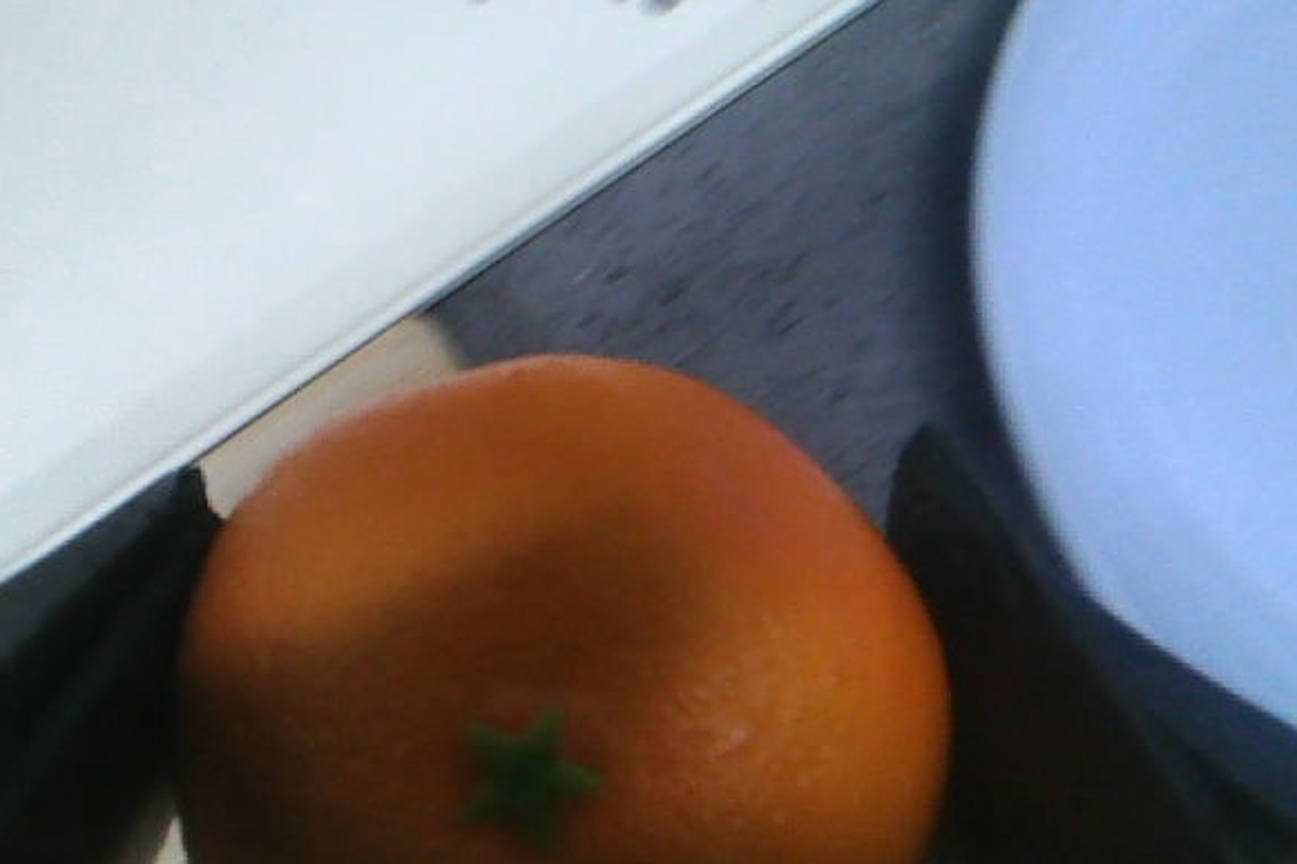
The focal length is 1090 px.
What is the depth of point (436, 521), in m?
0.09
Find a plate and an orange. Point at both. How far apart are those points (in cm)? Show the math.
Plate: at (1135, 181), depth ≈ 22.3 cm
Orange: at (550, 637), depth ≈ 8.1 cm
Offset across the image ≈ 12.5 cm
Depth offset = 22.3 - 8.1 = 14.2 cm
Total distance = √(offset across the image² + depth offset²) = √(12.5² + 14.2²) = 18.9 cm
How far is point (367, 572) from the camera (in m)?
0.09
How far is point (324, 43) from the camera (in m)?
0.24
